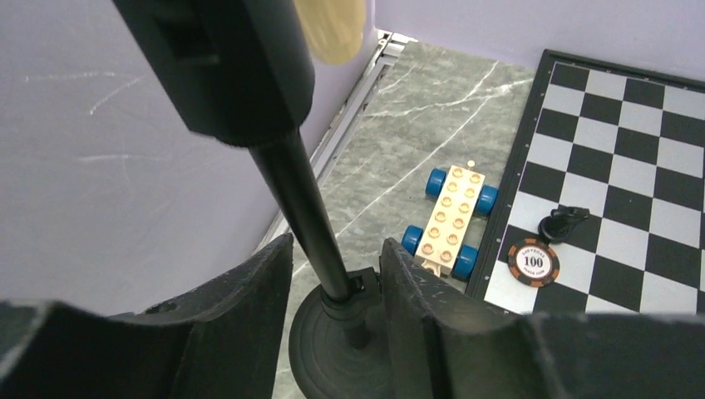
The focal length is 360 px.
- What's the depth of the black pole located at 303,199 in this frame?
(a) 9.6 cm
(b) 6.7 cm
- a
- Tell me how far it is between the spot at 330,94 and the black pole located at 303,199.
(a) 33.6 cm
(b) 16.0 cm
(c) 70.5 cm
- a
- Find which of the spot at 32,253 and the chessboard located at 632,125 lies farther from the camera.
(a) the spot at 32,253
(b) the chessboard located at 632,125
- b
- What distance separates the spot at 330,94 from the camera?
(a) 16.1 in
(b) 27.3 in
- a
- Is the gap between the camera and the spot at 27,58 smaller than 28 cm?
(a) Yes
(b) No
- a
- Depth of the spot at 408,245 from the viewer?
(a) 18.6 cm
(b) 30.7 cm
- b
